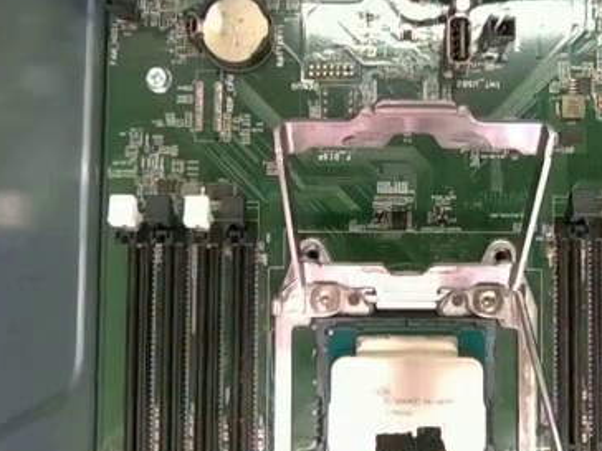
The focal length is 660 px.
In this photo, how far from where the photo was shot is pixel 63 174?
0.607ft

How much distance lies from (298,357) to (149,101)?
0.288ft

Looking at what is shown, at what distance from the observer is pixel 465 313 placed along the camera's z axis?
18.5 cm

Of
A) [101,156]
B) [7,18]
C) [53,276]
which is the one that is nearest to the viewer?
[7,18]

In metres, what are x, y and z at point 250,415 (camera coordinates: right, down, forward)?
(-0.014, 0.054, 0.194)

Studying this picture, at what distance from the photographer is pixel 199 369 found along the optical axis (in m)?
0.195

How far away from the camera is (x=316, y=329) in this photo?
191 mm

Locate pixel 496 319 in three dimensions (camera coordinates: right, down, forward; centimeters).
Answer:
(5.6, 2.7, 18.4)

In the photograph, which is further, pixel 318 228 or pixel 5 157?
pixel 318 228

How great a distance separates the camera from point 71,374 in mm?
192

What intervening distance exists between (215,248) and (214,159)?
0.027 m

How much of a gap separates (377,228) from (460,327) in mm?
37

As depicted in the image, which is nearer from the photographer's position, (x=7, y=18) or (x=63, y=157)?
(x=7, y=18)

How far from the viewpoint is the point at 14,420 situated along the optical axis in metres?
0.165

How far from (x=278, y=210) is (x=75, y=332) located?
0.066 m

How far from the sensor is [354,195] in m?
0.193

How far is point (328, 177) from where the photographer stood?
0.194 meters
